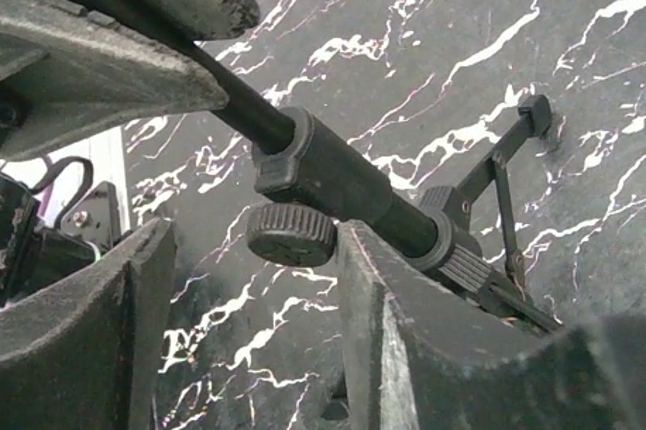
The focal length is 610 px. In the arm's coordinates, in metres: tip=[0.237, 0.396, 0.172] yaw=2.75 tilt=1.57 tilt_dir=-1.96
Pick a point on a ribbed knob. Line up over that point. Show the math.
Ribbed knob: pixel (292, 233)
Where the gripper would land: (253, 233)
Offset right in the picture: about 0.011 m
Offset up in the picture: about -0.002 m
Picture right, in the arm's axes = (cos(yaw), sin(yaw)) = (cos(2.75), sin(2.75)) = (-0.924, 0.382)
Picture up, in the arm's axes = (-sin(yaw), cos(yaw)) = (-0.382, -0.924)
Move = offset right * picture right + offset up * picture up = 0.011 * (-0.924, 0.382) + (-0.002) * (-0.382, -0.924) = (-0.009, 0.006) m
Target = tip + move = (0.237, 0.396) + (-0.009, 0.006) = (0.228, 0.402) m
Length of the move = sqrt((-0.009)^2 + 0.006^2) = 0.011 m
Lined up to begin with (within 0.02 m)? 0.011 < 0.02, so yes
